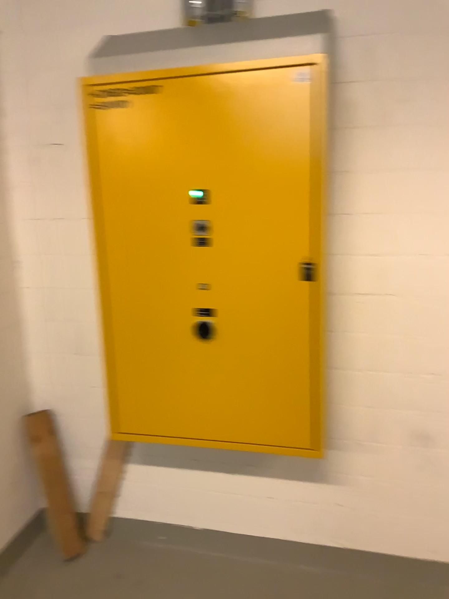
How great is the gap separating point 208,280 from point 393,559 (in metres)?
1.43

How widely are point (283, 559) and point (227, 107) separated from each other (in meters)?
1.84

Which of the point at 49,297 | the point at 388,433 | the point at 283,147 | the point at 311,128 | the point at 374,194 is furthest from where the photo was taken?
the point at 49,297

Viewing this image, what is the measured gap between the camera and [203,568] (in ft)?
7.03

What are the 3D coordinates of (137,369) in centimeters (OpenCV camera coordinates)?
(-31, 28, 180)

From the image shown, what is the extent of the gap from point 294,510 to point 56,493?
1.06 meters

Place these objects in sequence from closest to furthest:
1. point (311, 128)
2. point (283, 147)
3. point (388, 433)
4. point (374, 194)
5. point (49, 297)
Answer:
point (283, 147) → point (311, 128) → point (374, 194) → point (388, 433) → point (49, 297)

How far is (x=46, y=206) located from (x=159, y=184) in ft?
2.24

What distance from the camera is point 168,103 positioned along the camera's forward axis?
159cm

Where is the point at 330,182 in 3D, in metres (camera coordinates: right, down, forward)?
(0.39, -0.41, 1.84)

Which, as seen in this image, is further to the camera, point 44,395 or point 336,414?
point 44,395

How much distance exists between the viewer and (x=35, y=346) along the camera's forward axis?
2.23m

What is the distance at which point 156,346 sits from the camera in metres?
1.77

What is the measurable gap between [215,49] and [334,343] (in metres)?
1.14

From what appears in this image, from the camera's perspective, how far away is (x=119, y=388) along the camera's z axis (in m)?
1.84

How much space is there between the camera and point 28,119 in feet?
6.65

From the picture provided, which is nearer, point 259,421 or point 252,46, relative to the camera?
point 252,46

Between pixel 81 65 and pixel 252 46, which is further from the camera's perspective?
pixel 81 65

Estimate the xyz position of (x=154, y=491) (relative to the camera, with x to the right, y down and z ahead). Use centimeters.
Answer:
(-31, 90, 226)

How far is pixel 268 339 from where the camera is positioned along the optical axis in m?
1.68

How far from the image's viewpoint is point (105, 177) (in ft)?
5.54

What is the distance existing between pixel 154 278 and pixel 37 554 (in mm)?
1470

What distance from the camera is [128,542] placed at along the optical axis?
2279 millimetres
